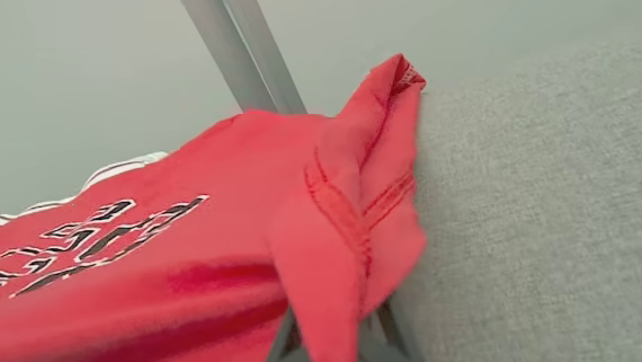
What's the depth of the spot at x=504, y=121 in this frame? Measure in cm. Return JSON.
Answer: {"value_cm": 27}
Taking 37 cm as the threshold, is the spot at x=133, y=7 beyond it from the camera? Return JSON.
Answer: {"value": true}
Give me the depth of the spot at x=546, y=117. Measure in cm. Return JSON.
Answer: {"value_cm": 26}
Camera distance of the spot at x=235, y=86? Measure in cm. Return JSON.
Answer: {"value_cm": 67}
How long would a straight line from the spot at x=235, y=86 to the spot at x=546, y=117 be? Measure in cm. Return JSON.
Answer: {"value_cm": 46}
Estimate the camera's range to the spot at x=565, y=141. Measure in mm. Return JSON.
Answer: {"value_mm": 239}
